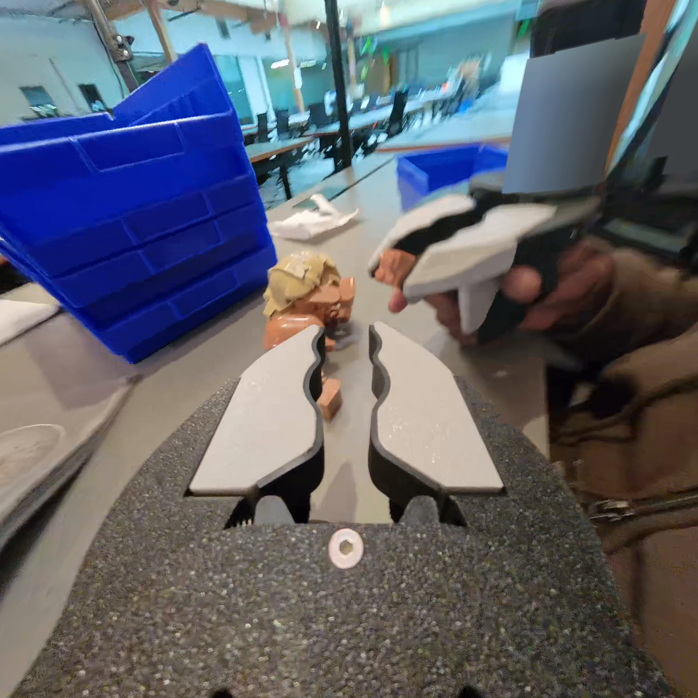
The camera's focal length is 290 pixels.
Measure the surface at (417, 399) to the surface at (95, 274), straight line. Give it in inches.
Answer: 10.7 inches.
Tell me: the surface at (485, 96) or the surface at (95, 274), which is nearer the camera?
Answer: The surface at (95, 274).
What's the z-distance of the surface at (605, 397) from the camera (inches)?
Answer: 7.9 inches.
